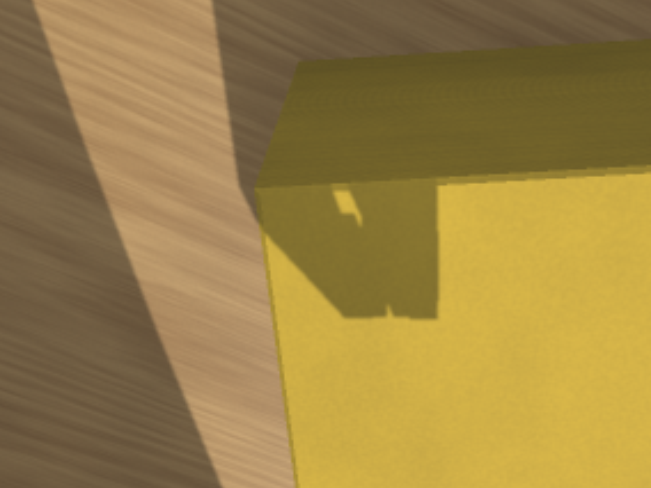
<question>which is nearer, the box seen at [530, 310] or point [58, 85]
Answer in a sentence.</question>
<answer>Looking at the box seen at [530, 310] and point [58, 85], the camera sits closer to the box seen at [530, 310].</answer>
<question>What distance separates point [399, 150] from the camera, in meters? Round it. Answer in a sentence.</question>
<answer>Measured from the camera, point [399, 150] is 0.13 m away.</answer>
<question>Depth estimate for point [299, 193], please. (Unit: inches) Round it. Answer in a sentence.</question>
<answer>The z-distance from the camera to point [299, 193] is 5 in.</answer>
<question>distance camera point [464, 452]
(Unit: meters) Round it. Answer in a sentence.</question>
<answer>Point [464, 452] has a depth from the camera of 0.13 m.</answer>
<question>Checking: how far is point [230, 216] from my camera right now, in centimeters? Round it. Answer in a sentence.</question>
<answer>Looking through the camera, point [230, 216] is about 20 cm away.</answer>
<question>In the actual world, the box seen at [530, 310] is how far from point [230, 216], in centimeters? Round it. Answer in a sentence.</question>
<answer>A string stretched from the box seen at [530, 310] to point [230, 216] would measure 9 cm.</answer>
